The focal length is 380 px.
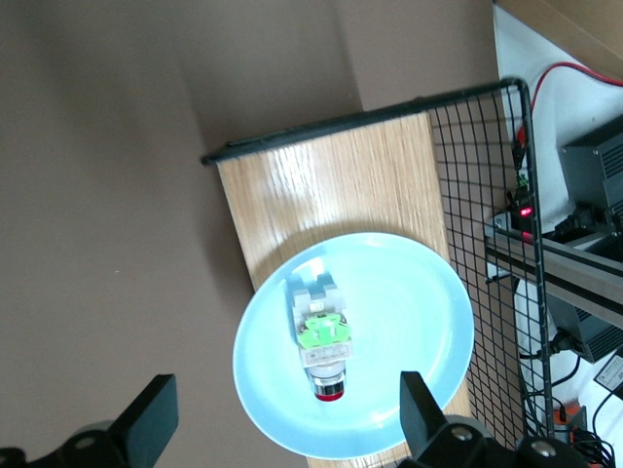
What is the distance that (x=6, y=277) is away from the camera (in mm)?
390

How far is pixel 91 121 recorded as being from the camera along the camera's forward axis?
1.210ft

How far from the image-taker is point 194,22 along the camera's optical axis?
36.4 cm

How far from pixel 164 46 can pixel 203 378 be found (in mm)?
372

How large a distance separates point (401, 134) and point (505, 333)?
397mm

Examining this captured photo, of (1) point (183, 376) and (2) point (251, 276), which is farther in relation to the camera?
(1) point (183, 376)

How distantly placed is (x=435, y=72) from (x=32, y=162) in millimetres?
430

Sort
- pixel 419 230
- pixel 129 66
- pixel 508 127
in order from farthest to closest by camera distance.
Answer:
pixel 508 127, pixel 129 66, pixel 419 230

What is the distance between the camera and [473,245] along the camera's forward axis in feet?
1.565

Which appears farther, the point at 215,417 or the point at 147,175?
the point at 215,417

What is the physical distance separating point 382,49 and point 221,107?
18.2 centimetres

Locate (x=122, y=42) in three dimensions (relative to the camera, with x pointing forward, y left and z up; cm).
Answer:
(35.7, 18.4, 18.7)

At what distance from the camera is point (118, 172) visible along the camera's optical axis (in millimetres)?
385

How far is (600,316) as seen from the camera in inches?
13.02

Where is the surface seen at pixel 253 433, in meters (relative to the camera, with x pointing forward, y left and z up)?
(0.493, 0.080, -0.256)

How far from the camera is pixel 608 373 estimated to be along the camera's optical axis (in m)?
0.579

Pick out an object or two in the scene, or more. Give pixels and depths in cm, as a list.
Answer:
- button [318, 341]: 25.9 cm
- plate [398, 322]: 30.6 cm

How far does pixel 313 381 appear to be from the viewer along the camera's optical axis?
0.878 ft
